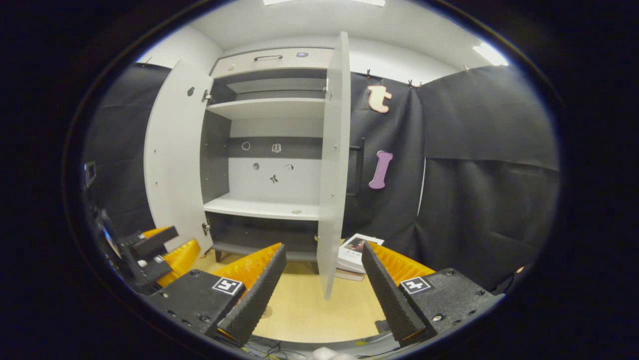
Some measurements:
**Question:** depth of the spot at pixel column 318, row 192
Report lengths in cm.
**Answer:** 78.3 centimeters

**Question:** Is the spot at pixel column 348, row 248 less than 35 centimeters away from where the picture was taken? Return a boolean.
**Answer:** false

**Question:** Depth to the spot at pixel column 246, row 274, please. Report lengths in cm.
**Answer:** 8.7 centimeters

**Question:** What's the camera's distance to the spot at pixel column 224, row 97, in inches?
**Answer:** 20.9 inches

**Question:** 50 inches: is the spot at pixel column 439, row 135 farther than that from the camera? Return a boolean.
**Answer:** false

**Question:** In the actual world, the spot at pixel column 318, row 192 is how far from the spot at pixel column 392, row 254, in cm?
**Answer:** 67.6 centimeters

